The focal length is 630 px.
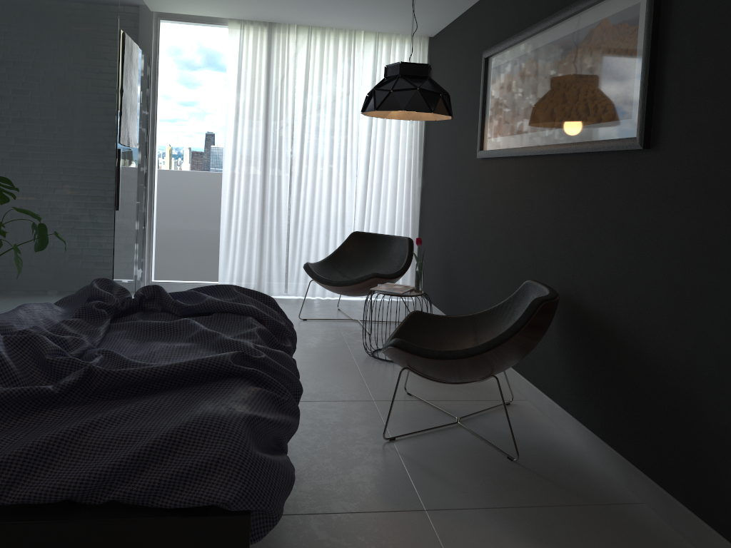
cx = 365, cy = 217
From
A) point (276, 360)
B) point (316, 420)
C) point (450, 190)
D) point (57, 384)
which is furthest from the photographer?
point (450, 190)

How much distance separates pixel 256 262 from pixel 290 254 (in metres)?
0.32

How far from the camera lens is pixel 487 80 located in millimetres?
4271

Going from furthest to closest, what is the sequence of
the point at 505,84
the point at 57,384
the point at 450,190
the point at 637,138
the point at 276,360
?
the point at 450,190 → the point at 505,84 → the point at 637,138 → the point at 276,360 → the point at 57,384

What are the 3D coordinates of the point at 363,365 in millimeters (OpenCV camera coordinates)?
(-15, 916, 3902)

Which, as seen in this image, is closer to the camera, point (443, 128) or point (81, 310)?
point (81, 310)

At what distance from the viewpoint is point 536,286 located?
123 inches

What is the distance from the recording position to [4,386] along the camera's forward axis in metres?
1.80

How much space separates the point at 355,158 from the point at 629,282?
11.8 ft

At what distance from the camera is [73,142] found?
4.40m

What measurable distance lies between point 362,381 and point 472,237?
142 cm

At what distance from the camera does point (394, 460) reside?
2.62m

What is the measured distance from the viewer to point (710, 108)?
213cm

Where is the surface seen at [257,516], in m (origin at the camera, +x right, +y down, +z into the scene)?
(-0.27, 0.76, 1.60)

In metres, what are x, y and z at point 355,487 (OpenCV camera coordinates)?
(-0.04, 1.02, 2.38)

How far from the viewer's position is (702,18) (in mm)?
2188

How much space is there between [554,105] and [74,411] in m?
2.60

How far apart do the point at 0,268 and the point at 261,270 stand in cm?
211

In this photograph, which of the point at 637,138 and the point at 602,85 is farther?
the point at 602,85

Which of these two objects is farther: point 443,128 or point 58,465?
point 443,128

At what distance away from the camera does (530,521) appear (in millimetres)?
2206

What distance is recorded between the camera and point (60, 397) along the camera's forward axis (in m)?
1.76

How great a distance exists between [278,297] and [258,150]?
1370 mm
